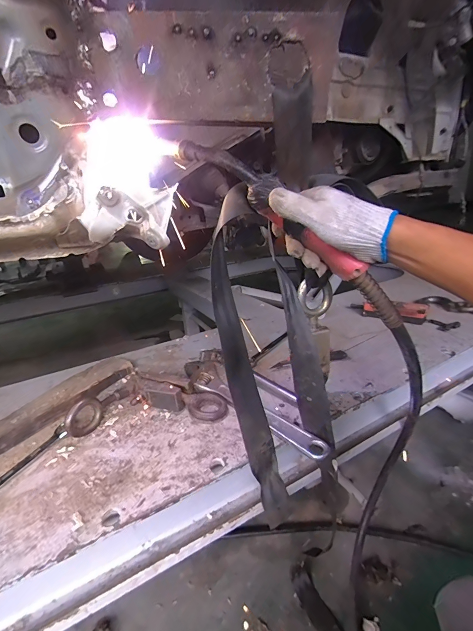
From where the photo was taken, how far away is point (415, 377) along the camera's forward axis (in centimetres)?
50.5

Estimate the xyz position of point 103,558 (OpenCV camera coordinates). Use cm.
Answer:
(-19.2, 35.1, 43.9)

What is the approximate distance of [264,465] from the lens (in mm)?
465

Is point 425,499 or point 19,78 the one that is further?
point 425,499

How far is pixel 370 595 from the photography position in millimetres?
730

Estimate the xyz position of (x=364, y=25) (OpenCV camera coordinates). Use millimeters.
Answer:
(357, -812, 850)

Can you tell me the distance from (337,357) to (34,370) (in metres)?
2.091

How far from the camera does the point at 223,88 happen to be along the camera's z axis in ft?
1.178

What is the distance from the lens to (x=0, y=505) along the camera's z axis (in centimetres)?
41.3

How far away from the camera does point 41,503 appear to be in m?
0.412

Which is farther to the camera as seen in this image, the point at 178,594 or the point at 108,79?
the point at 178,594

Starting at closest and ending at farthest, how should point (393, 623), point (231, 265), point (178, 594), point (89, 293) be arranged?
point (393, 623) → point (178, 594) → point (89, 293) → point (231, 265)

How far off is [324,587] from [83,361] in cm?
194.0

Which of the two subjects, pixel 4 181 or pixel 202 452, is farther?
pixel 202 452

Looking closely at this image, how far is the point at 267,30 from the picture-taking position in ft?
1.096

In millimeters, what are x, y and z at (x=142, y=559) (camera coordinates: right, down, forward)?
(-135, 350, 436)

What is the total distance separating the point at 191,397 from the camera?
0.570 m

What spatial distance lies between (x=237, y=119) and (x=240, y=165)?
0.208 feet

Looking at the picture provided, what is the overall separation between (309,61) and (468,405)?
142.1 cm

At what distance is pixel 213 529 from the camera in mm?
464

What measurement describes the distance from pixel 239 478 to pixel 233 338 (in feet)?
0.918

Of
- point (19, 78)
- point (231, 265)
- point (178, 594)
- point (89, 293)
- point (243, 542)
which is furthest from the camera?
point (231, 265)

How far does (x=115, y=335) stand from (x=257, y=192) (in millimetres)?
2395
